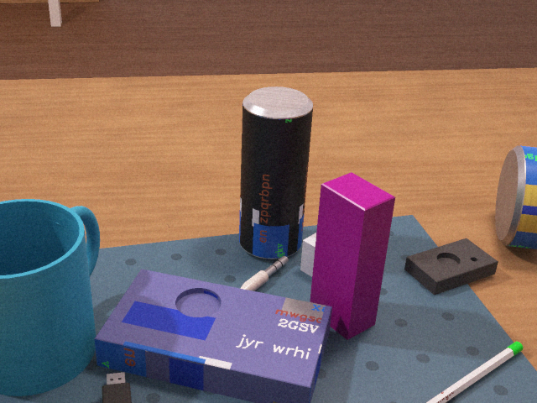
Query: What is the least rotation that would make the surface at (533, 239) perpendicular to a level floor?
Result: roughly 24°
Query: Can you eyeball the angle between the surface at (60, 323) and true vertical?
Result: roughly 0°
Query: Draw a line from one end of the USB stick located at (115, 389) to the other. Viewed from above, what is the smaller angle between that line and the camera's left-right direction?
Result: roughly 77°
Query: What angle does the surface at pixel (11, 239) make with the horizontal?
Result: roughly 90°
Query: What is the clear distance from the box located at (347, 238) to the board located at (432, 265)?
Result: roughly 6.3 cm
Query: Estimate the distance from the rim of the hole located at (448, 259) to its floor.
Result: roughly 0.5 cm
